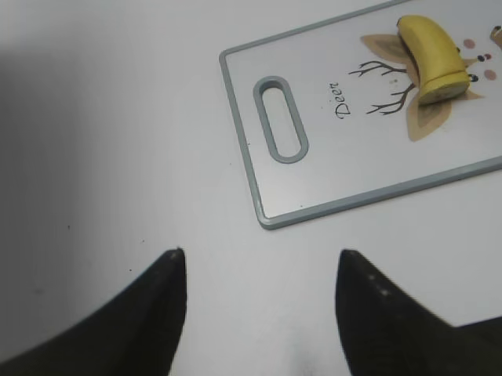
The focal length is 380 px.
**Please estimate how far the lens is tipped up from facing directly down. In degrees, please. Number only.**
25

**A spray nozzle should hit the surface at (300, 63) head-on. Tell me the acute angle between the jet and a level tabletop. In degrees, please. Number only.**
89

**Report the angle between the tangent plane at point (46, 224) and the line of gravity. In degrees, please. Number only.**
90

